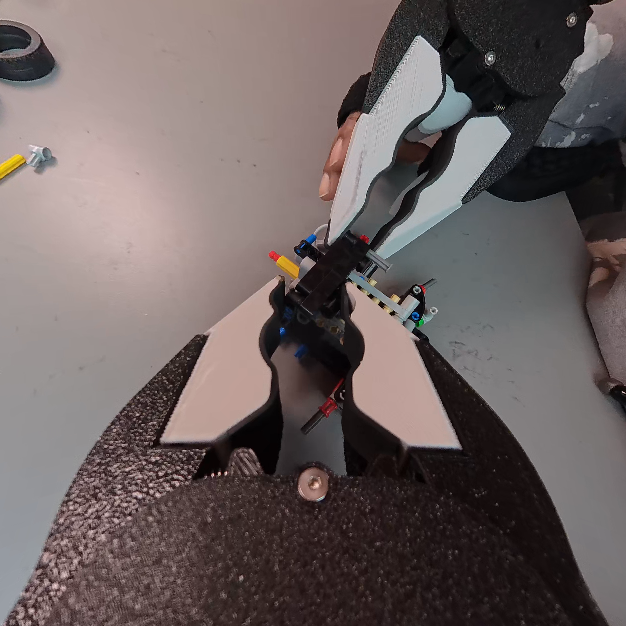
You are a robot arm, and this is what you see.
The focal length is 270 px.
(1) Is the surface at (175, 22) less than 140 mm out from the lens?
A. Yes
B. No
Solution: B
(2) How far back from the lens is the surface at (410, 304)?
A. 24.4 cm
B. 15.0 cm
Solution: B
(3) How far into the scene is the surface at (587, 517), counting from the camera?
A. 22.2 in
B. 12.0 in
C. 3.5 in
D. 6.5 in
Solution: D
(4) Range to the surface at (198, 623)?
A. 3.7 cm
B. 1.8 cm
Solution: A
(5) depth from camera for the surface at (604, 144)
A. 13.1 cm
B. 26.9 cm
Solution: B
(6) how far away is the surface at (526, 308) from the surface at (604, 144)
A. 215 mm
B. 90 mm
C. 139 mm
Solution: A
